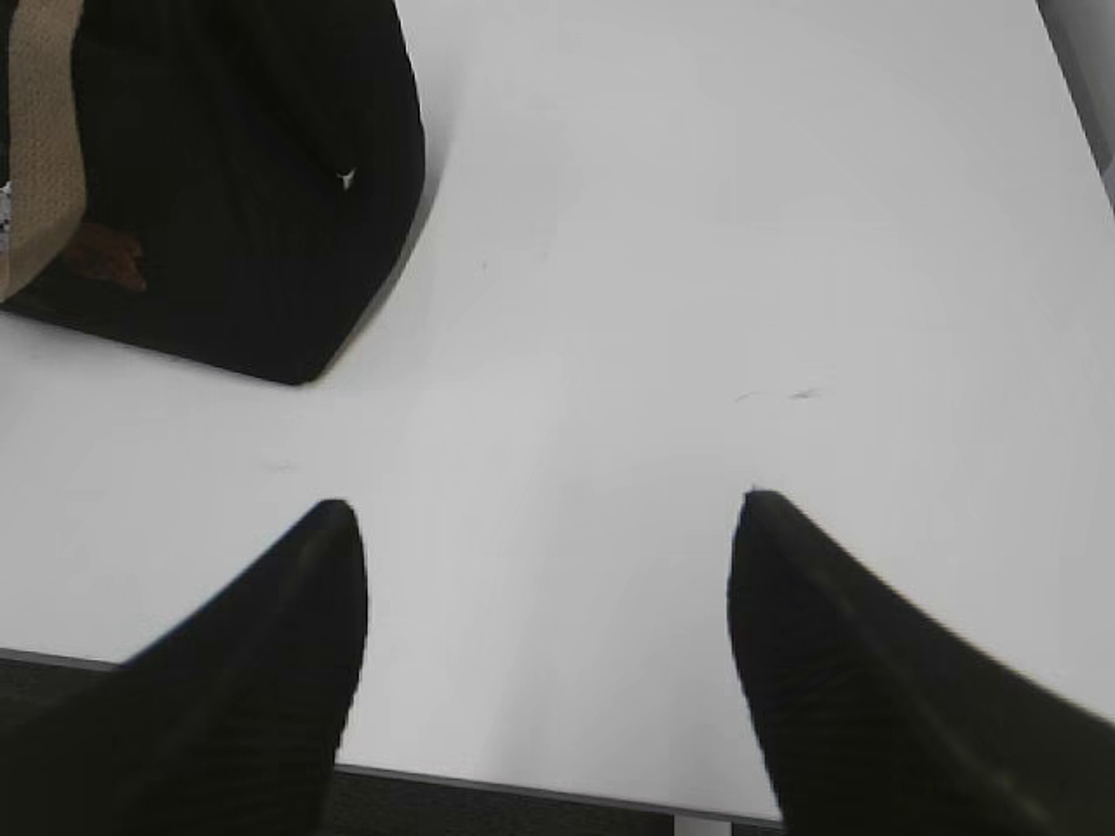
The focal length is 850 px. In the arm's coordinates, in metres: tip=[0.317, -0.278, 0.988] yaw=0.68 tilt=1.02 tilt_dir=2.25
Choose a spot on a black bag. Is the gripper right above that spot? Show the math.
Black bag: at (168, 251)
Going straight down, the gripper lands at: (540, 808)
Error right in the picture ≈ -0.147 m
Error up in the picture ≈ 0.188 m
Picture right, in the arm's axes = (cos(yaw), sin(yaw)) = (cos(0.68), sin(0.68)) = (0.778, 0.629)
Picture up, in the arm's axes = (-sin(yaw), cos(yaw)) = (-0.629, 0.778)
Move = error right × picture right + error up × picture up = -0.147 × (0.778, 0.629) + 0.188 × (-0.629, 0.778) = (-0.233, 0.054) m
Target = tip + move = (0.317, -0.278) + (-0.233, 0.054) = (0.084, -0.224) m
Length of the move = √((-0.233)² + 0.054²) = 0.239 m
Lined up (within 0.02 m)? 0.239 ≥ 0.02, so no
